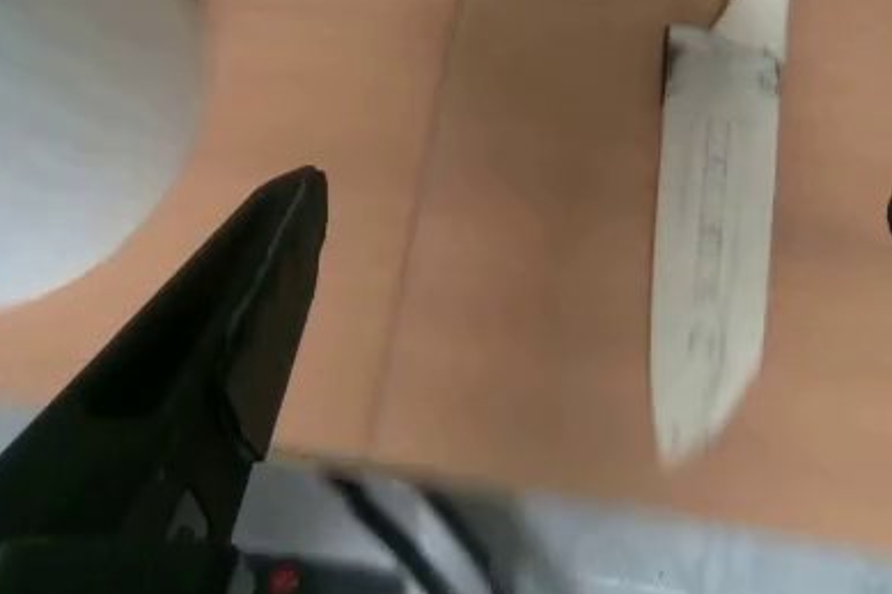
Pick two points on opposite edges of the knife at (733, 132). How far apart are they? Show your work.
Physical size ≈ 4.5 cm
Opposite edges: (663, 126), (775, 137)
Size in the image = √((775 − 663)² + (137 − 126)²) = 113 px
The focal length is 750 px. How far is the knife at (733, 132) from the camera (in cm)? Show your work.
Depth = focal length × physical size ÷ size in the image = 750 × 4.5 ÷ 113 = 29.9 cm
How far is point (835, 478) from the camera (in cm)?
28.9
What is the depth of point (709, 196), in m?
0.30
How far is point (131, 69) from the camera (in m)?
0.27
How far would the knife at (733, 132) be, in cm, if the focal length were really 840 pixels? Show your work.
Depth = focal length × physical size ÷ size in the image = 840 × 4.5 ÷ 113 = 33.5 cm
